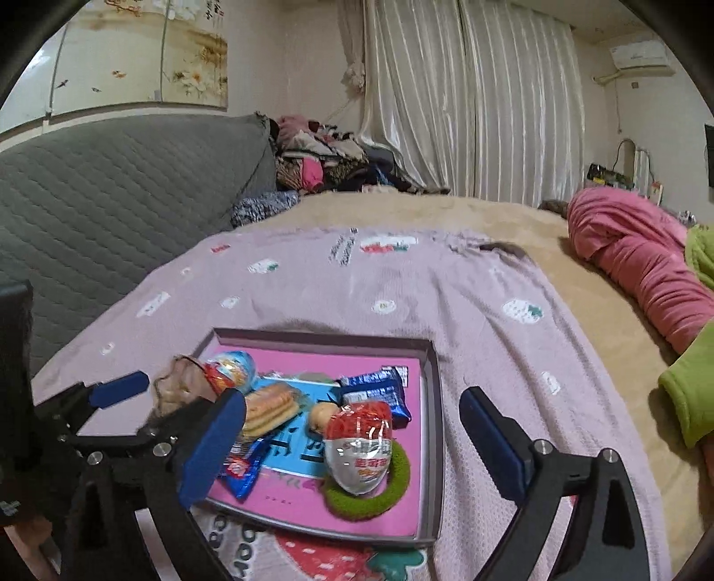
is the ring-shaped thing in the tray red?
no, the ring-shaped thing is green.
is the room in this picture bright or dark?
bright
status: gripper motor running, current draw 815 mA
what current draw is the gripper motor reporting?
815 mA
Now determine: the dark blue packet located at (x=379, y=391) or the spot at pixel (x=166, y=236), which is farther from the camera? Tell me briefly.
The spot at pixel (x=166, y=236) is the more distant one.
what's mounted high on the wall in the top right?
a white air conditioner
